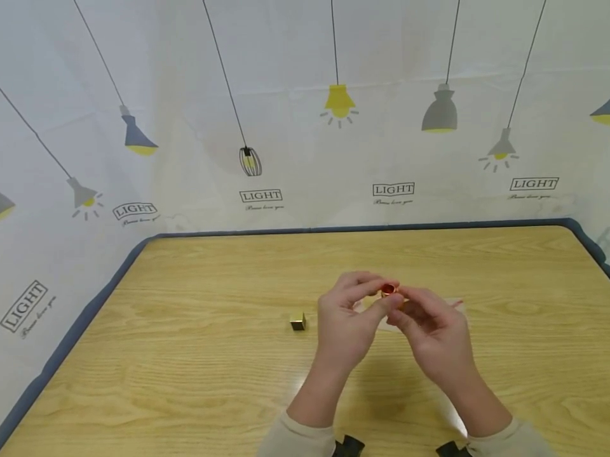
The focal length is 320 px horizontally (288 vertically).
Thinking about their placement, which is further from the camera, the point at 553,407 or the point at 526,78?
the point at 526,78

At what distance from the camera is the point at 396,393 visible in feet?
1.521

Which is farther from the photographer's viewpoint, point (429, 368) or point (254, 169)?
point (254, 169)

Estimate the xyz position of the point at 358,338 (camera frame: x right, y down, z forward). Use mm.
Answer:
(57, 131, 337)

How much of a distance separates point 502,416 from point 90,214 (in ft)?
2.498

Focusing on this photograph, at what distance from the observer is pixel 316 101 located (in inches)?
22.36

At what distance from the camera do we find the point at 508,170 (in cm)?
61.6

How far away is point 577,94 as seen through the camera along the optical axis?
1.642 ft

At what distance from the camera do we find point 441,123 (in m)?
0.572

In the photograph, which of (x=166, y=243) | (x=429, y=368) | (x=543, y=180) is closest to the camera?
(x=429, y=368)

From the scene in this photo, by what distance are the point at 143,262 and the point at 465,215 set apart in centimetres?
75.3

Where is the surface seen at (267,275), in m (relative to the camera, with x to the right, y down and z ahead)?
(-0.078, 0.110, 0.689)

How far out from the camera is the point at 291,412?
34.4 cm

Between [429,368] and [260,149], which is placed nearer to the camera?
[429,368]

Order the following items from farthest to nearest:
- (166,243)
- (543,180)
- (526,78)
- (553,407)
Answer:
(166,243)
(543,180)
(526,78)
(553,407)

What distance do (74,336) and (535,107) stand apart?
0.958 meters

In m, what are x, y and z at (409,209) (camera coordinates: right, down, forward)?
(0.239, -0.049, 0.705)

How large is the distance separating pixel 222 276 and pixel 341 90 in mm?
477

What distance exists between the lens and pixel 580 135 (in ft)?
1.795

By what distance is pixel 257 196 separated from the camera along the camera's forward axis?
727mm

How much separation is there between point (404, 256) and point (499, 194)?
0.257 meters

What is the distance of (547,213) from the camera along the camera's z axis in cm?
66.5

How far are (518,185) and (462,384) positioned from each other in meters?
0.509
